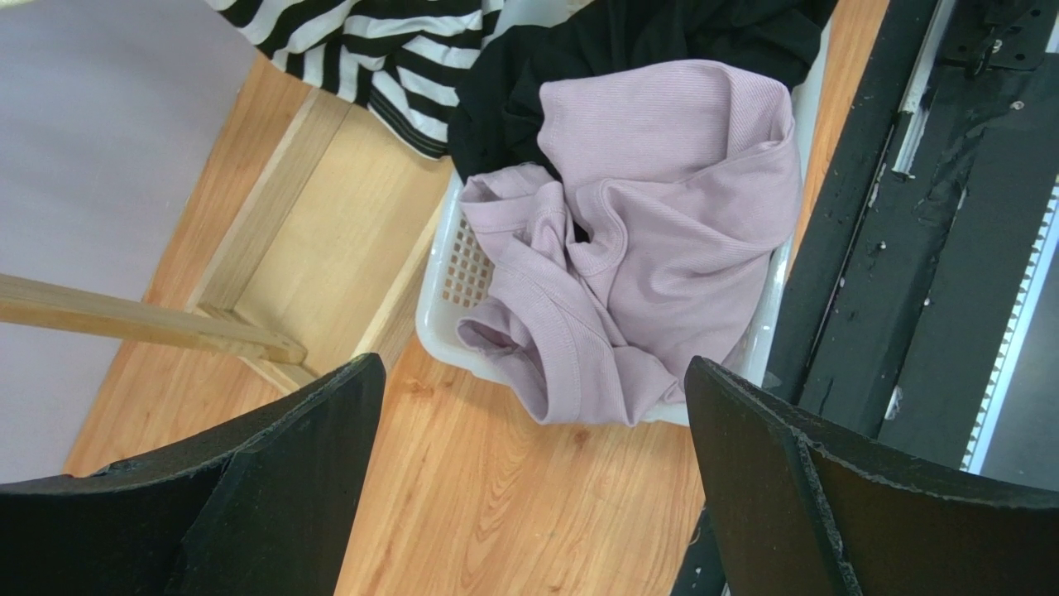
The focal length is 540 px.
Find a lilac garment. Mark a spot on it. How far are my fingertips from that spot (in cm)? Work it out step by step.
Where the fingertips would meet: pixel (534, 372), depth ≈ 14.9 cm
Lilac garment: pixel (667, 135), depth ≈ 34.5 cm
Ahead = object depth - fingertip depth = 34.5 - 14.9 = 19.6 cm
Right of the fingertips ≈ 8.4 cm
Down from the fingertips ≈ -12.7 cm
Straight-line distance = √(ahead² + right² + down²) = √(19.6² + 8.4² + (-12.7)²) = 24.8 cm
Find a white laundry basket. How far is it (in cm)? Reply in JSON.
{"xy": [457, 278], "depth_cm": 45.8}
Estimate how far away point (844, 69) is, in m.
0.48
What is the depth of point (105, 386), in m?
0.67
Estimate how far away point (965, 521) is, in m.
0.05
